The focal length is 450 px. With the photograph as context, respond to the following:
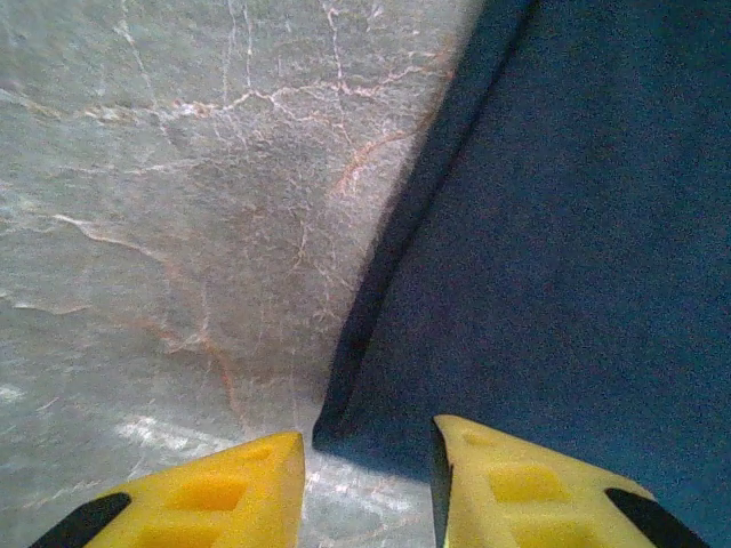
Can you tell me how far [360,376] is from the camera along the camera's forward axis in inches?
4.63

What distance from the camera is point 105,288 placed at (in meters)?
0.10

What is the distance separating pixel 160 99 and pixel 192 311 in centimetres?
4.8

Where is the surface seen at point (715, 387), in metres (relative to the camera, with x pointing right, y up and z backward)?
(0.107, -0.034, -0.134)

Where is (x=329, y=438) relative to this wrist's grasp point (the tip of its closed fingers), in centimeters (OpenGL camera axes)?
(-0.9, -0.9, -2.5)

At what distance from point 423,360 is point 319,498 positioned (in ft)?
0.16

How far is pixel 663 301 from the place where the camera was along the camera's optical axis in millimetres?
128

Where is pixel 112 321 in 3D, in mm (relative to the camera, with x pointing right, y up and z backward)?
(-57, -11, -103)

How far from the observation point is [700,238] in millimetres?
125

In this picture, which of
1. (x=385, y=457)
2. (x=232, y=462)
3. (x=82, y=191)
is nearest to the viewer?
(x=232, y=462)

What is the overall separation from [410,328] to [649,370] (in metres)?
0.07

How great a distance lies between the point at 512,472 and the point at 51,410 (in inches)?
4.01

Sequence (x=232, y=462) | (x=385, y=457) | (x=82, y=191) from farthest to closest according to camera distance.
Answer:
(x=385, y=457)
(x=82, y=191)
(x=232, y=462)

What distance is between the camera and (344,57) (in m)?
0.10

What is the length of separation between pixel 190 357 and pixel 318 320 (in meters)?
0.03

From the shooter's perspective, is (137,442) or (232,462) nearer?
(232,462)

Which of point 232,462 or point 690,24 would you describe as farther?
point 690,24

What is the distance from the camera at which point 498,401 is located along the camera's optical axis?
0.12m

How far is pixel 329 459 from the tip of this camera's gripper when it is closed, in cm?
3.3

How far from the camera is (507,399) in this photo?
12.6 cm

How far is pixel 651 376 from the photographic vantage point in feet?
0.43

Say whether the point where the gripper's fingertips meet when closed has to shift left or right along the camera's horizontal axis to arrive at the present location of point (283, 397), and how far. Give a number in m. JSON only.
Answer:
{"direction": "left", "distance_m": 0.021}

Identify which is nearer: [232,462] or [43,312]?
[232,462]

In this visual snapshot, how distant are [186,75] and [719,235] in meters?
0.15

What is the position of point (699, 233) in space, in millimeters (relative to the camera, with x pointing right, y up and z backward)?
(96, 12, -125)

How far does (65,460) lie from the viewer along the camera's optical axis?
0.351 ft

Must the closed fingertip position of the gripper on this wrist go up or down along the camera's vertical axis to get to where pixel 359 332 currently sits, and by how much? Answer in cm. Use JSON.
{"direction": "up", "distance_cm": 2.0}
